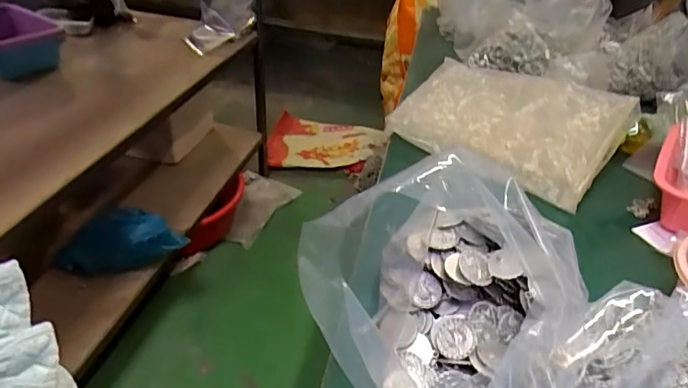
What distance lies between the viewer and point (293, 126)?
2129mm

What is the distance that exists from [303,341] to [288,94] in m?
1.420

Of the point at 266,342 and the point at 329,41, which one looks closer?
the point at 266,342

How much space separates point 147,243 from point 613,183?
0.973 meters

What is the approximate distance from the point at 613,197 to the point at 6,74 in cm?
124.8

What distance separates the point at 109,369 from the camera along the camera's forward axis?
1.253 metres

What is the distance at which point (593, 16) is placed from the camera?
949 mm

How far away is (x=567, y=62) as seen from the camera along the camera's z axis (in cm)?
88.7

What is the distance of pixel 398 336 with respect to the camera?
482 mm

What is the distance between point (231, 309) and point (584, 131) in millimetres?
1018

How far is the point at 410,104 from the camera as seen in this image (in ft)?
2.747

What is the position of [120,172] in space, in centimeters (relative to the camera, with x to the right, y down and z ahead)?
(-72.6, -7.1, 164.0)

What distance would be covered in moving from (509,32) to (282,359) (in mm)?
906

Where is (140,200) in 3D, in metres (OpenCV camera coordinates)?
(-0.650, 0.020, 1.607)

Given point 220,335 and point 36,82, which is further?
point 220,335

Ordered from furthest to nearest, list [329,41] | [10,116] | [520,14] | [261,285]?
[329,41], [261,285], [520,14], [10,116]

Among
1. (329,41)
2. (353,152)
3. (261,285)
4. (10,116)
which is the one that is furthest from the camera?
(329,41)

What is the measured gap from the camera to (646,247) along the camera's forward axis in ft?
2.177

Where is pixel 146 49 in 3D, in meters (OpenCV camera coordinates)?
(-0.506, -0.370, 1.281)

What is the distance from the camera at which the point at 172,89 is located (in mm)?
1097

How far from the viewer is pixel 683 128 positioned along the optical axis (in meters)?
0.722

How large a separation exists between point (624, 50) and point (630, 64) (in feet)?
0.120
